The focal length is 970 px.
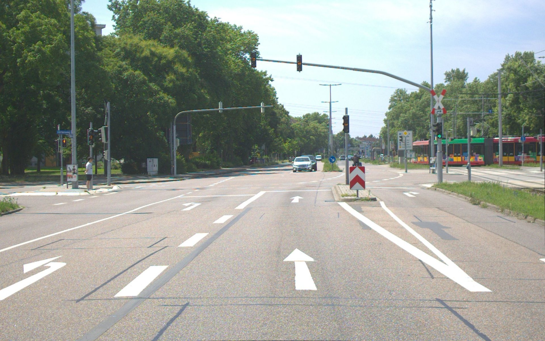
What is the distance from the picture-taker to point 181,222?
76.1ft

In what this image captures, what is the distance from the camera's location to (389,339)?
822cm

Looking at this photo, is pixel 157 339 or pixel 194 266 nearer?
pixel 157 339

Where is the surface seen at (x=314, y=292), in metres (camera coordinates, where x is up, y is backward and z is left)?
(-1.40, -10.99, -0.49)

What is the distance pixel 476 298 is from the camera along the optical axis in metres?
10.7

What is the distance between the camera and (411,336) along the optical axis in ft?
27.8

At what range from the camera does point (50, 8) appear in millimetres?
72623

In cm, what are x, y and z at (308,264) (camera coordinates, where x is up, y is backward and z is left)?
(-137, -1380, -54)

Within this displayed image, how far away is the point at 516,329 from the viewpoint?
8.77 metres

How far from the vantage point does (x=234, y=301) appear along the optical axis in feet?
33.8

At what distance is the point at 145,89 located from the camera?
77.8m

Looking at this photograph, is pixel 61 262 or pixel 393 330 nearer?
pixel 393 330

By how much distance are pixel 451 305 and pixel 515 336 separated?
170 centimetres

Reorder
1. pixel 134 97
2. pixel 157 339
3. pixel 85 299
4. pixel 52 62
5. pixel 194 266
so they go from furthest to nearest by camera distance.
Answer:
pixel 134 97 > pixel 52 62 > pixel 194 266 > pixel 85 299 > pixel 157 339

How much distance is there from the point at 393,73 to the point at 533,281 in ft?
121

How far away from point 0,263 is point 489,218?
1394cm

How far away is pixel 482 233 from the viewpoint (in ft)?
65.3

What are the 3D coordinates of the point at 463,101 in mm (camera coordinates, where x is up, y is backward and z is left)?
(3207, -48144, -9565)

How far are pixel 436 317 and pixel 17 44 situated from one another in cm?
6481

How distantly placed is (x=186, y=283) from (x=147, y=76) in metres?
67.2

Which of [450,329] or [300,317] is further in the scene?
[300,317]

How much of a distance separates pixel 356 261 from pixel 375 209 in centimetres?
1357

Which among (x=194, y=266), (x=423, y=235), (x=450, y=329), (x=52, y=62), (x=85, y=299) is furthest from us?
(x=52, y=62)
